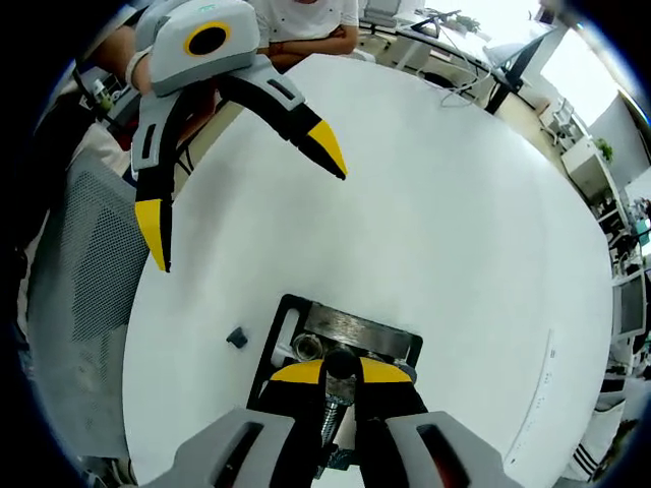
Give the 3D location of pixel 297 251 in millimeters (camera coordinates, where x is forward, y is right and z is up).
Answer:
(200, -35, 5)

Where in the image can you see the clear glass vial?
[305,349]

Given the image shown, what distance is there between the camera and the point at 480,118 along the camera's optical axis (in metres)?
0.31

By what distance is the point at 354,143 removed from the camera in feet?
0.80

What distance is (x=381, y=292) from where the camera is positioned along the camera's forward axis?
19.5 cm

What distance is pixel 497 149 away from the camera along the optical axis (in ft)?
0.92

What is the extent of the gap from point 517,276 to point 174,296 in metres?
0.41

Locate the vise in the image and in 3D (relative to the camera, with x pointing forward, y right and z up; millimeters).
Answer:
(359, 327), at (147, 18, -51)

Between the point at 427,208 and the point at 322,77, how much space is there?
312 mm

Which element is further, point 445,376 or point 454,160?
point 454,160

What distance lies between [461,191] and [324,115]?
0.702 ft

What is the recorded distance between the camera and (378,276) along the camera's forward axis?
0.652 feet

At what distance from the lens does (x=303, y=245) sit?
202mm

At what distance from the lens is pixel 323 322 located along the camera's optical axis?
0.14 meters

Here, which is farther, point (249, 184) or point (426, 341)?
point (249, 184)

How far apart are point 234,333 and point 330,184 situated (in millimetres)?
177

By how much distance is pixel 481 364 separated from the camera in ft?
0.58

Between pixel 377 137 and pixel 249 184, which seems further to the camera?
pixel 377 137

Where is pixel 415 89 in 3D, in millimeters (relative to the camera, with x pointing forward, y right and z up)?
(308, 159, 329)

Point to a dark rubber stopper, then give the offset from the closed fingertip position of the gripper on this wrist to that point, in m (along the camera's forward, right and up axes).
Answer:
(342, 363), offset (-0.009, 0.000, -0.001)
